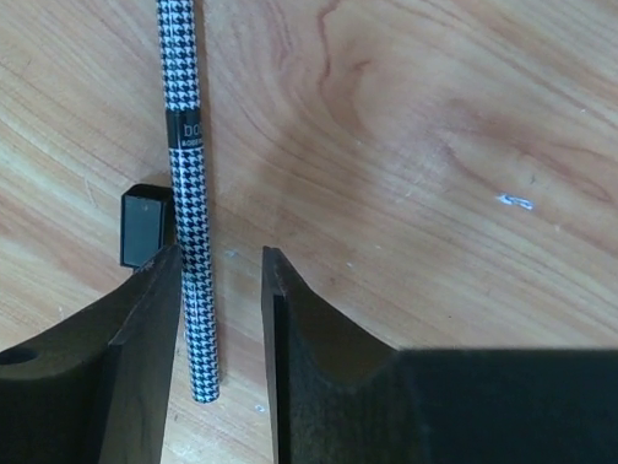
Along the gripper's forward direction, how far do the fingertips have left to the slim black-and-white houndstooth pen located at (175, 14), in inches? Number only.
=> 1.6
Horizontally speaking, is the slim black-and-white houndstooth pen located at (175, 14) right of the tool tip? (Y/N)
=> N
